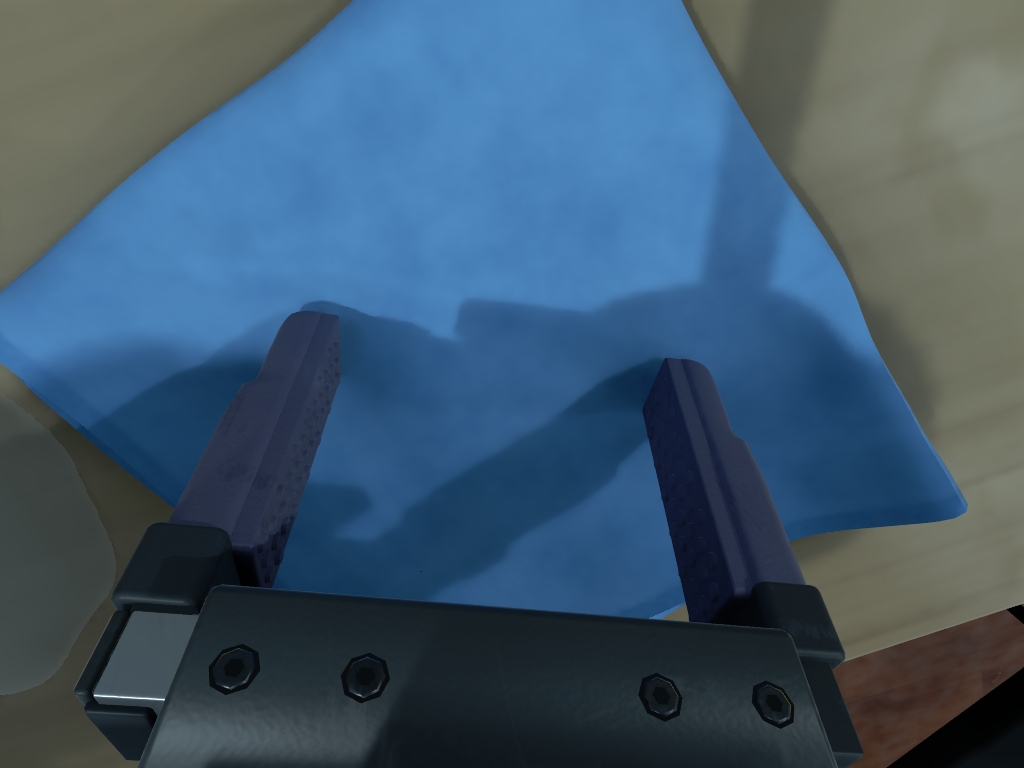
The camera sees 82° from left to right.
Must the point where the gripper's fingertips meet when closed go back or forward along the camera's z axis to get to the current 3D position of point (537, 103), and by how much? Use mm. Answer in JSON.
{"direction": "back", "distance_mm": 21}

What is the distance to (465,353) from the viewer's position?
12.7cm

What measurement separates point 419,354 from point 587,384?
0.124ft

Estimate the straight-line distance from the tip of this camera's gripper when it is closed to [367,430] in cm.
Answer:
3.3

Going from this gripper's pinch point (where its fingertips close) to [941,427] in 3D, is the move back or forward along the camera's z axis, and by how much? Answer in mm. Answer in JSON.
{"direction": "forward", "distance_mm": 22}

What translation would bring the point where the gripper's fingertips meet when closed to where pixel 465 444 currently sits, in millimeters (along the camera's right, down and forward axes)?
(-8, 18, 3)

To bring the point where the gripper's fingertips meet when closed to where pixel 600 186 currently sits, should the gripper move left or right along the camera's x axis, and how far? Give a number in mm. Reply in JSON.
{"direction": "right", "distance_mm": 20}

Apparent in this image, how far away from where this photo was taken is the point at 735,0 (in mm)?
120

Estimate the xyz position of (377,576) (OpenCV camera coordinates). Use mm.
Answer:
(-32, 46, 143)

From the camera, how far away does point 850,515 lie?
5.36 inches

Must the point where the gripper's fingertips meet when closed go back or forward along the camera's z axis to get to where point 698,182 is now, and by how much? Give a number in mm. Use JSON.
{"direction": "back", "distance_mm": 17}

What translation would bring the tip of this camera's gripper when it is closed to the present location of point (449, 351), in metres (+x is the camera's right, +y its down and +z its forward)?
(-0.011, -0.003, -0.004)

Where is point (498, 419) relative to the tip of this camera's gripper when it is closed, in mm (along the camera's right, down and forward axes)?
(-1, 12, 2)

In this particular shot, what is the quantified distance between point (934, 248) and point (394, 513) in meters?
0.140

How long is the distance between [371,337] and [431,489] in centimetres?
3.8

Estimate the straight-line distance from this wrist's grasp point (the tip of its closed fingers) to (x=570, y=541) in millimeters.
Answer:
47

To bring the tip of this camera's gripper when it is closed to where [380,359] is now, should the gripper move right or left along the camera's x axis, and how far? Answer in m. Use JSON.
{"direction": "left", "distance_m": 0.026}

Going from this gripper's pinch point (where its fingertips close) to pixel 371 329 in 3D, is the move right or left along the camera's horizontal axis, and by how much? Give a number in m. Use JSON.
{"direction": "left", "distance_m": 0.027}

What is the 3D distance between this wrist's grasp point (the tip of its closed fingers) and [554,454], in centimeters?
2.5

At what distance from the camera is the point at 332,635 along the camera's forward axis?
0.208 feet
